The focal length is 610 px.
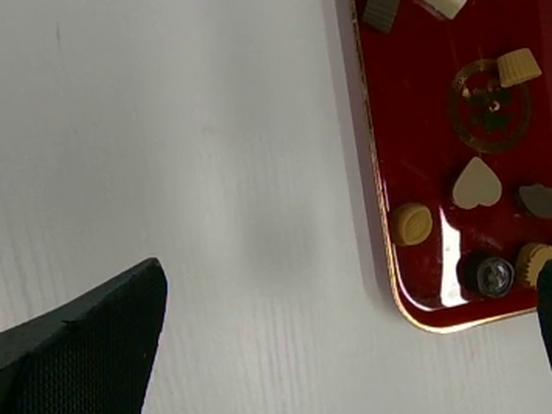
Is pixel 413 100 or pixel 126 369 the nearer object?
pixel 126 369

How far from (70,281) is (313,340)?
12.6 cm

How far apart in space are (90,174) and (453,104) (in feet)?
0.64

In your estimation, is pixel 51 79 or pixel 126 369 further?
pixel 51 79

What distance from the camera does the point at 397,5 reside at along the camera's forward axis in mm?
320

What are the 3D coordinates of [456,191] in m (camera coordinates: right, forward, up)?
(0.099, 0.323, 0.009)

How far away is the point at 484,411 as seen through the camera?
1.129 ft

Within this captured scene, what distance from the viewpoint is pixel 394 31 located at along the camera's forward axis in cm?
33.1

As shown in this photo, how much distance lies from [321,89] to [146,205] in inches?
4.29

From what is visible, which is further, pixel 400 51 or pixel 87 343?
pixel 400 51

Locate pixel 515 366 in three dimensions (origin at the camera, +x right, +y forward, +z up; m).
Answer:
(0.142, 0.346, -0.095)

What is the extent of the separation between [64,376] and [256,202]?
0.22 meters

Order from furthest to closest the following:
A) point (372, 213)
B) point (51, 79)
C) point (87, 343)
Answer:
point (372, 213)
point (51, 79)
point (87, 343)

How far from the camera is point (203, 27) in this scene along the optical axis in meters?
0.32

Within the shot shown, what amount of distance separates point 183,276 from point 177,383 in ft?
0.18

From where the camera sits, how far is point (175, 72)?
31.7cm

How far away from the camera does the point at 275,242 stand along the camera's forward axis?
325 mm

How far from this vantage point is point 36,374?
0.313 feet

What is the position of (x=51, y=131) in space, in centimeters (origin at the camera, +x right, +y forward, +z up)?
(-10.6, 31.0, 3.7)

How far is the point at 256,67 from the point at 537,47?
0.548 ft

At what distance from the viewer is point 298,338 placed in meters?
0.33

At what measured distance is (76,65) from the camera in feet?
1.02

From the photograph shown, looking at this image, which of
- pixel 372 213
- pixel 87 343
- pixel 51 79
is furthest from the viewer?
pixel 372 213
